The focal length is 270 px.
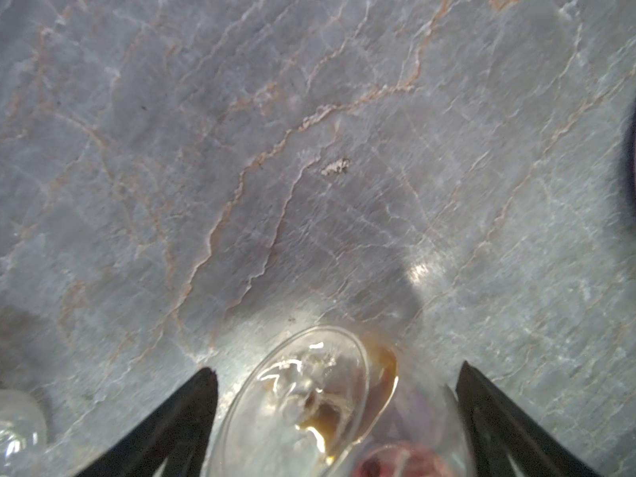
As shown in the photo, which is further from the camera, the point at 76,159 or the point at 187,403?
the point at 76,159

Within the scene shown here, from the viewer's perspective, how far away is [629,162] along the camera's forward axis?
3.92 inches

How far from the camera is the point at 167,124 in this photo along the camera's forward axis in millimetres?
101

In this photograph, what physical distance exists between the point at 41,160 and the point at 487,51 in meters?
0.17

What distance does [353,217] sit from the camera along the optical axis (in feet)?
0.35

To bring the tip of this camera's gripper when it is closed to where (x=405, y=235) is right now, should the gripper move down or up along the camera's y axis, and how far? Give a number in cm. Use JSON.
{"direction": "up", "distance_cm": 4.8}

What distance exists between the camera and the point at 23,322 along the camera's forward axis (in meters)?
0.12

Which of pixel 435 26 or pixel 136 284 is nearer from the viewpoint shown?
pixel 435 26

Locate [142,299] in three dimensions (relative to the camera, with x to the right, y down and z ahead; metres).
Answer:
(-0.071, 0.023, 0.117)

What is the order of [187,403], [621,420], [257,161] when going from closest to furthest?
[187,403] → [257,161] → [621,420]

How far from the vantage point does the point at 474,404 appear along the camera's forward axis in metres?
0.08

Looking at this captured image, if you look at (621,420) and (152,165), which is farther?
(621,420)

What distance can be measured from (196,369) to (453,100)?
0.15 m

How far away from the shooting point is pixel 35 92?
10.0 centimetres

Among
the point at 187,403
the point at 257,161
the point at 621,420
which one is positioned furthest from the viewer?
the point at 621,420

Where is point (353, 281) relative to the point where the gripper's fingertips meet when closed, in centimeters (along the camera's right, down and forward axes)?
(0.9, -3.1, 1.7)

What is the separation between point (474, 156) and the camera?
10.1 centimetres

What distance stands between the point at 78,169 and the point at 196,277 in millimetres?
56

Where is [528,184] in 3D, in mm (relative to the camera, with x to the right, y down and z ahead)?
(87, -21, 103)

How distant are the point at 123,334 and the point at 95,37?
0.345ft

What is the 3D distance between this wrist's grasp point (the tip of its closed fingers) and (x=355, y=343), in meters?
0.02

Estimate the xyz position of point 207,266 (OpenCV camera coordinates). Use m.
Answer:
(-0.044, 0.011, 0.113)

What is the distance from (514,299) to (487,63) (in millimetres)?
92

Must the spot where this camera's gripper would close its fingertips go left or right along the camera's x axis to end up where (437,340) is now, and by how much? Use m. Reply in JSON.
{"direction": "right", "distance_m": 0.048}

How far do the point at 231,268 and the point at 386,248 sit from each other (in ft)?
0.21

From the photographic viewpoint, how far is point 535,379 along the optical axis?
12.2cm

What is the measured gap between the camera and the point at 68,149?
0.10 meters
